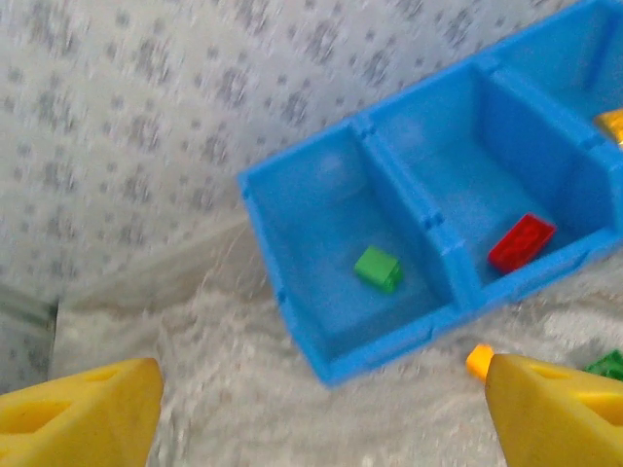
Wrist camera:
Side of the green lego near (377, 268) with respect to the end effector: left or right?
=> Right.
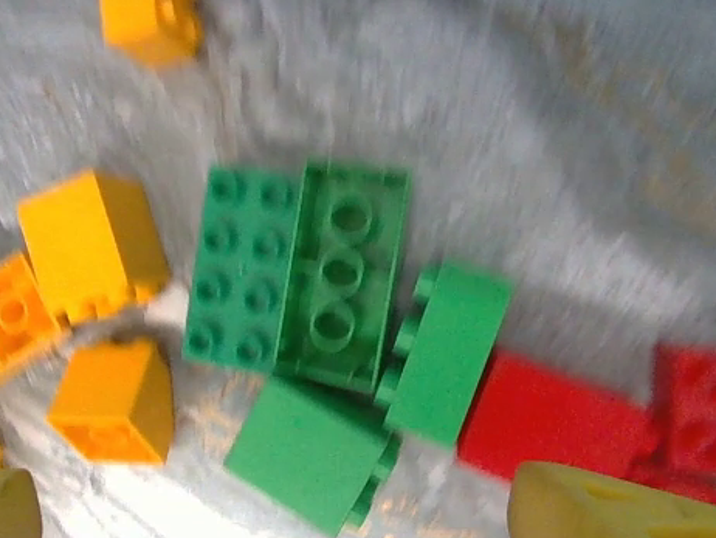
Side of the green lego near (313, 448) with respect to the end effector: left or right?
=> Right.
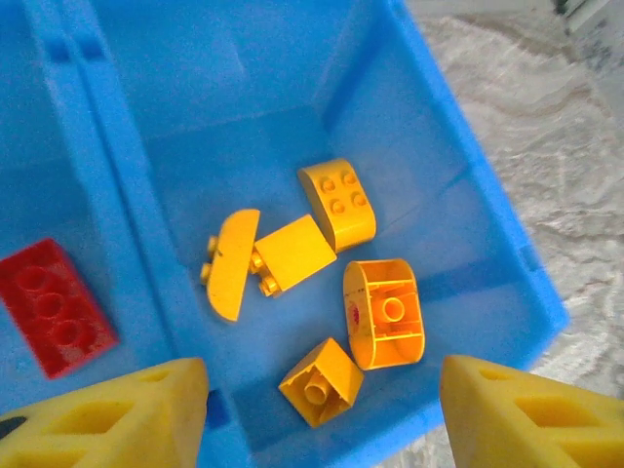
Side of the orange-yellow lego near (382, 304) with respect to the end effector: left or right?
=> Right.
